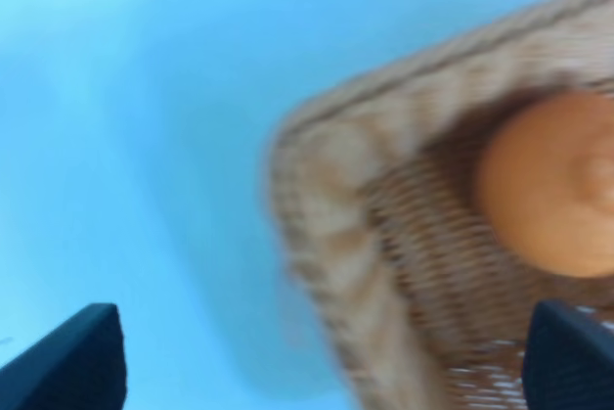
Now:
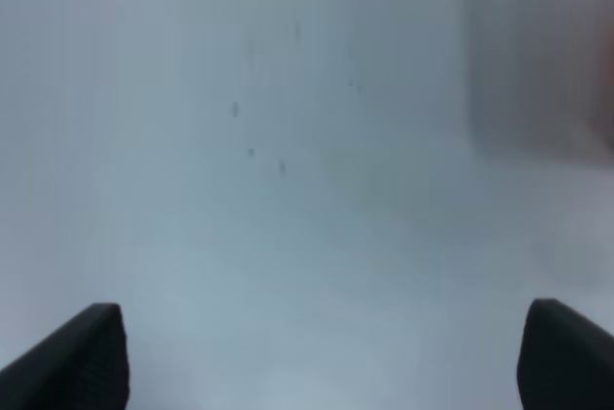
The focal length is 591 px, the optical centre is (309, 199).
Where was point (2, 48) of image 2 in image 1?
out of view
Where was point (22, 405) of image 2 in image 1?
on the gripper
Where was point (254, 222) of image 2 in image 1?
out of view
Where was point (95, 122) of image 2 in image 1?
out of view
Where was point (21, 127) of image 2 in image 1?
out of view
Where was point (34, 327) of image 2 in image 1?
out of view
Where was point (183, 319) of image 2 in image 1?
out of view
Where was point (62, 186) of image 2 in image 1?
out of view
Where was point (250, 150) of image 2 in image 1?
out of view
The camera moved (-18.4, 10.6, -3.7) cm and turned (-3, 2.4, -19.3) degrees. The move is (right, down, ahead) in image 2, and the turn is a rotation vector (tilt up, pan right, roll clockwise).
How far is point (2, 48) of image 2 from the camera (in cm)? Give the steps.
Match in image 1: out of view, so can't triangulate
Estimated depth ≈ 35.3 cm
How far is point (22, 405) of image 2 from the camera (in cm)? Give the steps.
Match in image 1: it moves with the camera, so can't triangulate
Estimated depth ≈ 8.1 cm
